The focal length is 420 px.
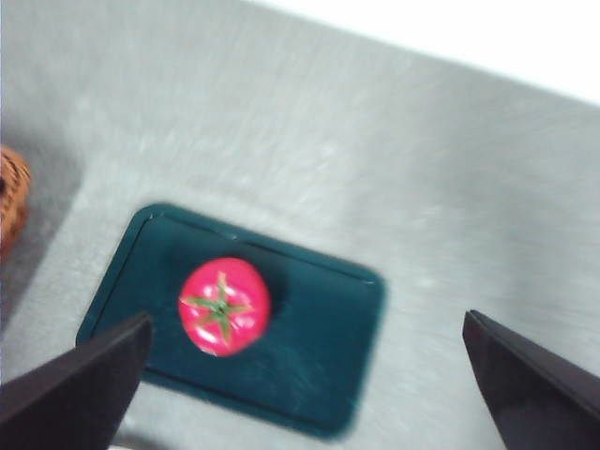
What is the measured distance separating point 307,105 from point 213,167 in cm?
12.7

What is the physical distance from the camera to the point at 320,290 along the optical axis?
16.32 inches

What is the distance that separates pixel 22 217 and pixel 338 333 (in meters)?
0.32

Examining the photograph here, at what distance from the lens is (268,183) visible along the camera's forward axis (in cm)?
44.6

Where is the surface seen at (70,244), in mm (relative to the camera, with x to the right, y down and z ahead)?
(-228, 20, 409)

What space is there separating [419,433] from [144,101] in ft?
1.42

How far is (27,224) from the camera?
410 millimetres

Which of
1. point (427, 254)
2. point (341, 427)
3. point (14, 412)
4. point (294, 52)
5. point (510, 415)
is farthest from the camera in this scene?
point (294, 52)

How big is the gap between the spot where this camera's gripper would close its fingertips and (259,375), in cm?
28.9

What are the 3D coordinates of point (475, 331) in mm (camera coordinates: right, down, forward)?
(45, 29, 114)

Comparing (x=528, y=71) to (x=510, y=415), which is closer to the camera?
(x=510, y=415)

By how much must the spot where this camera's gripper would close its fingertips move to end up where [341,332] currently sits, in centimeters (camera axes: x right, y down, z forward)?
(3.2, 7.4, 28.1)

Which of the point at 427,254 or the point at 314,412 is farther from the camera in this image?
the point at 427,254

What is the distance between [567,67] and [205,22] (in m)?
0.42

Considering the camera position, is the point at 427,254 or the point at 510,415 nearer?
the point at 510,415

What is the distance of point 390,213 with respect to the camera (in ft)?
1.47

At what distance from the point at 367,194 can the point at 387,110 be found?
10.7 cm

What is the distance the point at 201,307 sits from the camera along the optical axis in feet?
1.12

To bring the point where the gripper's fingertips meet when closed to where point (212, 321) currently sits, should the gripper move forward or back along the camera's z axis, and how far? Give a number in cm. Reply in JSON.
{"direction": "forward", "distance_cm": 21.7}

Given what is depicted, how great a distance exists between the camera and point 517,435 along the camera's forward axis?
9.8cm

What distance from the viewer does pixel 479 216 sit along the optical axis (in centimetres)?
45.8

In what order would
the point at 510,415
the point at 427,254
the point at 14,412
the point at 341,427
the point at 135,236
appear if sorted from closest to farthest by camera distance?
the point at 14,412 < the point at 510,415 < the point at 341,427 < the point at 135,236 < the point at 427,254

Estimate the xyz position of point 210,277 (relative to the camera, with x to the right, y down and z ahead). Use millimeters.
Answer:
(-80, 44, 348)

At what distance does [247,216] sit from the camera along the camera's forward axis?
433 millimetres

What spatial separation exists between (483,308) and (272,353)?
21.6 cm

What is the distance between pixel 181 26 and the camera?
0.49 m

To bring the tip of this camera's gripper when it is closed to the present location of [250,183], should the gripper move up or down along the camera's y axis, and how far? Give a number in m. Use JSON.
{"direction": "up", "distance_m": 0.072}
